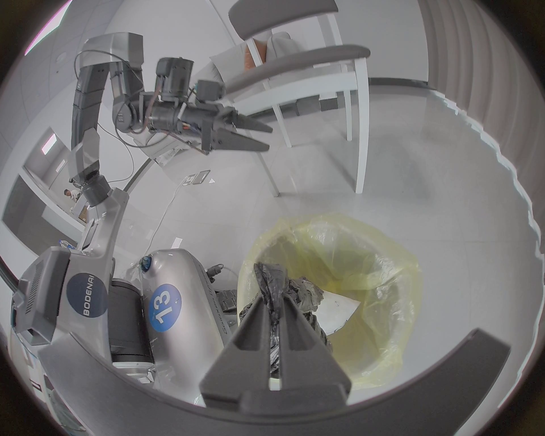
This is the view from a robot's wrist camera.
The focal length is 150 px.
Q1. Please tell me the depth of pixel (322, 155) as seen from the camera.
[a] 25 inches
[b] 38 inches
A1. [a]

Q2. Please report the distance between the lens and pixel (259, 181).
[a] 28 inches
[b] 61 inches
A2. [a]

Q3. Give me the range from the camera to pixel (343, 131).
[a] 27 inches
[b] 41 inches
A3. [a]

Q4. Tell me the distance from the viewpoint to pixel (194, 295).
[a] 9 inches
[b] 20 inches
[c] 43 inches
A4. [a]

Q5. Estimate depth: pixel (273, 150).
[a] 7 inches
[b] 3 inches
[c] 32 inches
[d] 15 inches
A5. [c]

Q6. am i right that pixel (322, 107) is further from camera than pixel (173, 160)
[a] No
[b] Yes
A6. [a]

